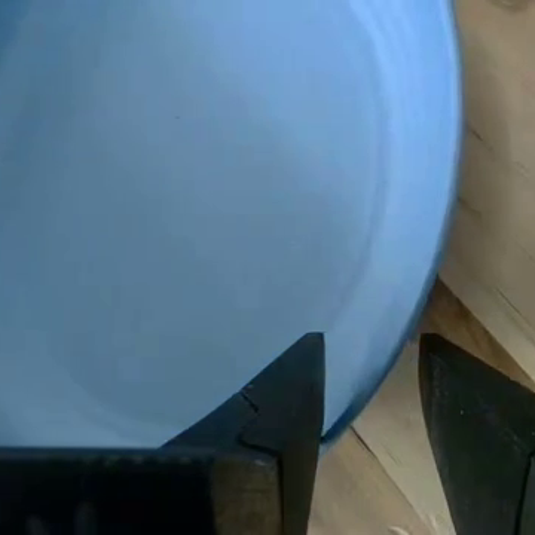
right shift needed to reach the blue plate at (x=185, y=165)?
No
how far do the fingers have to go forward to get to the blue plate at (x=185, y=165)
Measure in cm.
Approximately 5.8 cm
